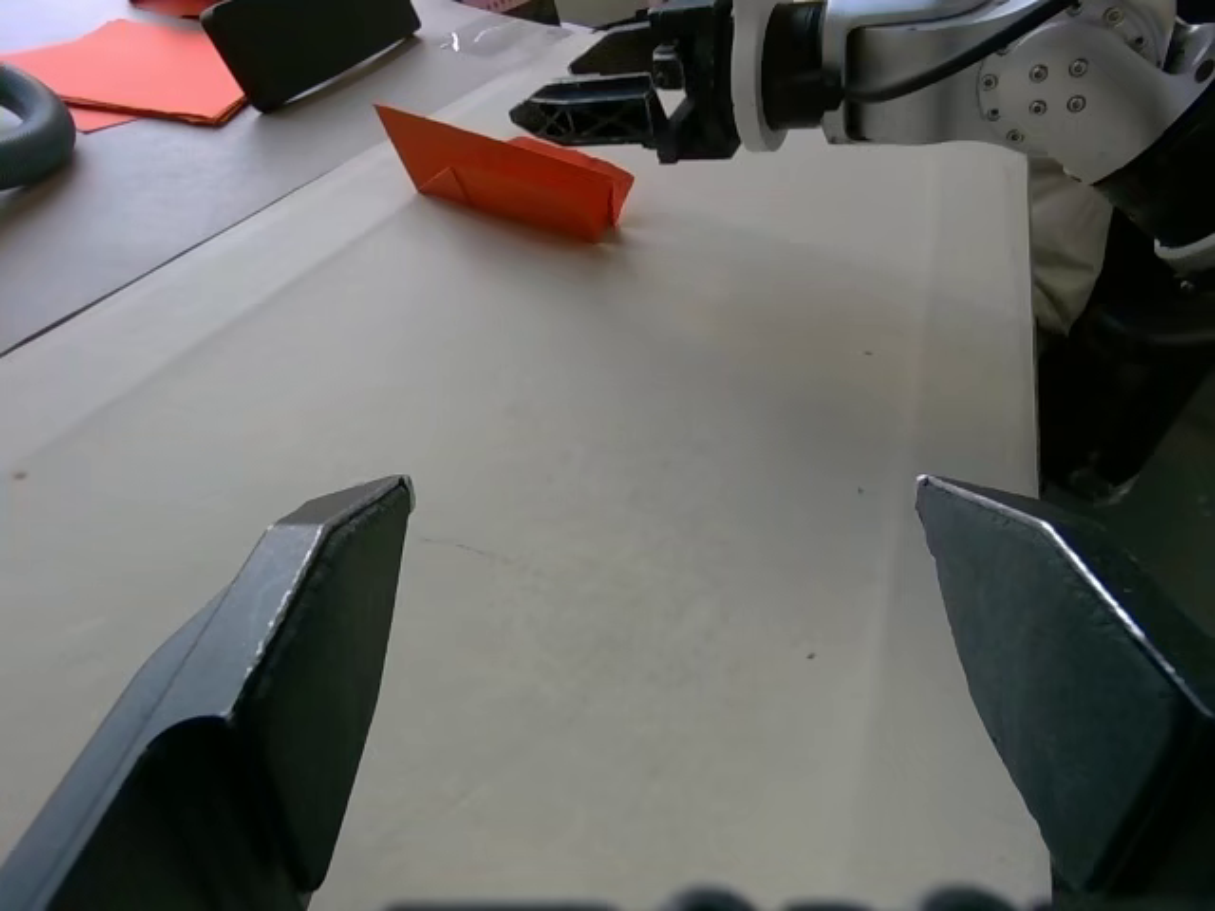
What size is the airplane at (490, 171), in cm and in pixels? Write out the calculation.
Actual size ≈ 13.1 cm
Opposite edges: (391, 142), (621, 209)
Apparent size = √((621 - 391)² + (209 - 142)²) = 240 px
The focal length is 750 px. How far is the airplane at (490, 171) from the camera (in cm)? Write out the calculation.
Depth = focal length · actual size / apparent size = 750 · 13.1 / 240 = 40.9 cm
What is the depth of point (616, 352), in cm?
33.3
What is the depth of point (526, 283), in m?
0.37
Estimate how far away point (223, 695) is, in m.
0.06
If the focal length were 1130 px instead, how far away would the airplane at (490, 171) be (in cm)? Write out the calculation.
Depth = focal length · actual size / apparent size = 1130 · 13.1 / 240 = 61.7 cm
